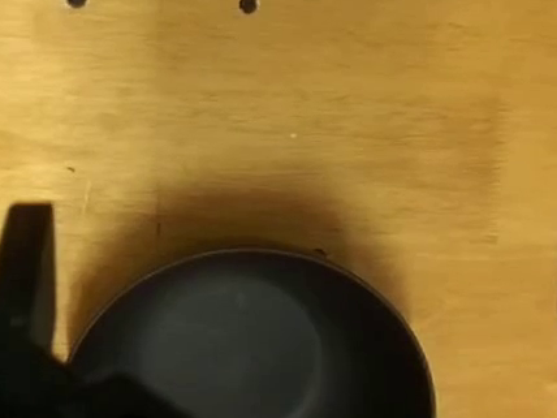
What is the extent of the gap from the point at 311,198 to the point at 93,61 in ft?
0.416

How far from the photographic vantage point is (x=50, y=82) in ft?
1.456

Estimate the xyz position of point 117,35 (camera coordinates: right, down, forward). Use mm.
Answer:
(-76, -82, 442)

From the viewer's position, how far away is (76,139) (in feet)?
1.489

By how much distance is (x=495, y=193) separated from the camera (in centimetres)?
49.1

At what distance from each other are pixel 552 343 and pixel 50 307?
1.376 ft

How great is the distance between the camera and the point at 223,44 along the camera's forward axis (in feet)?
1.479

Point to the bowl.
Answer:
[259,354]

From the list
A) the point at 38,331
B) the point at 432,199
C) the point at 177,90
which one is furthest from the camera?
the point at 432,199

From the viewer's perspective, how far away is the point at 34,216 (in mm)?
146

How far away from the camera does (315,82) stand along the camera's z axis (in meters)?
0.462

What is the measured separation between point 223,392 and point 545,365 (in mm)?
166

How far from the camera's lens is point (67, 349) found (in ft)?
1.592

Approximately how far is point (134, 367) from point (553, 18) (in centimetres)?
26.5

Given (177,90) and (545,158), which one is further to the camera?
(545,158)

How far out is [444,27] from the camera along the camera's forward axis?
463mm

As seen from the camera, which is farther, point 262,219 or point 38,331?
point 262,219

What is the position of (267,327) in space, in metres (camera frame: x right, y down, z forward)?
(-0.007, 0.060, 0.493)
